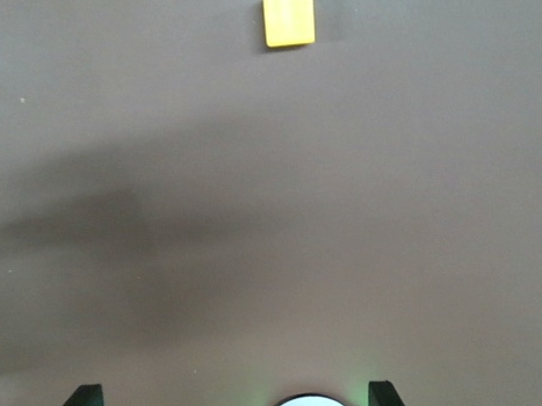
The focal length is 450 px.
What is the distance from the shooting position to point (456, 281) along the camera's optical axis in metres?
0.622

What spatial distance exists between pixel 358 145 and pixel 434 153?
9.6 cm

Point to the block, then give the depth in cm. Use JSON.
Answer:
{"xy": [287, 17], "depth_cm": 47.3}

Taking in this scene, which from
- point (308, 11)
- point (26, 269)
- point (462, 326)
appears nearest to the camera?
point (308, 11)

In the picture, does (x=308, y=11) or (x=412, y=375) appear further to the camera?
(x=412, y=375)

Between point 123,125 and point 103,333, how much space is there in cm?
31.0

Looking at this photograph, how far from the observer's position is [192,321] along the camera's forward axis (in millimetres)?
640

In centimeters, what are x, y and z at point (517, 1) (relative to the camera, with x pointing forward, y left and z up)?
(50.2, -27.0, 22.0)

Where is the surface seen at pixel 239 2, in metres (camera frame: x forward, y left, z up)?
(0.499, 0.034, 0.218)

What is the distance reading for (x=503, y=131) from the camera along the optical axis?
55.1 centimetres

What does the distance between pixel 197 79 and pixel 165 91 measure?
0.134 ft

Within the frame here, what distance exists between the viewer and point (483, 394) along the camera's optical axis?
27.28 inches

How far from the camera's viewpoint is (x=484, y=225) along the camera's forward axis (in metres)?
0.593

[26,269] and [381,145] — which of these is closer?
[381,145]

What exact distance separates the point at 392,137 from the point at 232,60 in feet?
0.694

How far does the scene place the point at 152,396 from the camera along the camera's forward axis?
2.254 ft

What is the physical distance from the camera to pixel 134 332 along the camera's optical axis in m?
0.645

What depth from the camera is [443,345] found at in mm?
660
